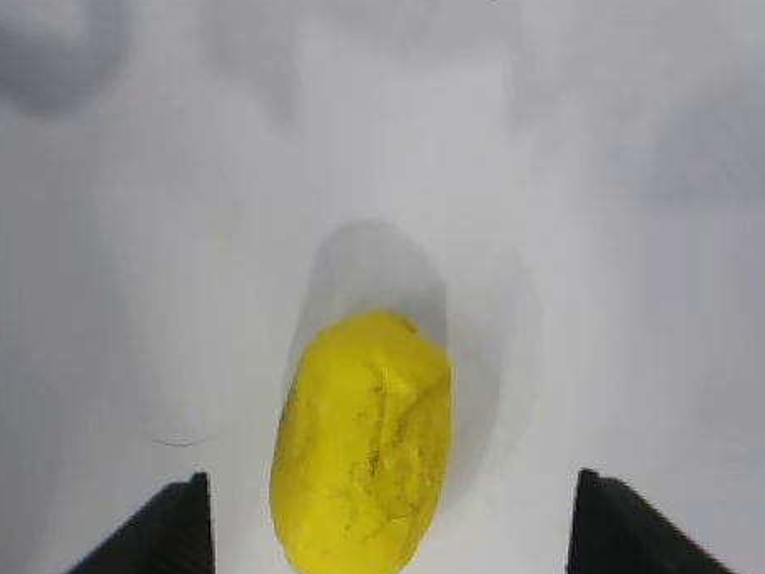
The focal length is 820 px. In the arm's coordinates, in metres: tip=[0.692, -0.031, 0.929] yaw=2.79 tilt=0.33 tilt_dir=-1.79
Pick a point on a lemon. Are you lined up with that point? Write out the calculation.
Lemon: at (363, 446)
Going straight down, the gripper lands at: (396, 443)
Offset right in the image ≈ -0.008 m
Offset up in the image ≈ 0.000 m
Image right, in the arm's axes = (cos(yaw), sin(yaw)) = (cos(2.79), sin(2.79)) = (-0.939, 0.344)
Image up, in the arm's axes = (-sin(yaw), cos(yaw)) = (-0.344, -0.939)
Move = offset right · image right + offset up · image up = -0.008 · (-0.939, 0.344) + 0.000 · (-0.344, -0.939) = (0.008, -0.003) m
New position = tip + move = (0.692, -0.031) + (0.008, -0.003) = (0.700, -0.034) m
Distance to move = √(0.008² + (-0.003)²) = 0.009 m
Lined up (within 0.02 m)? 0.009 < 0.02, so yes
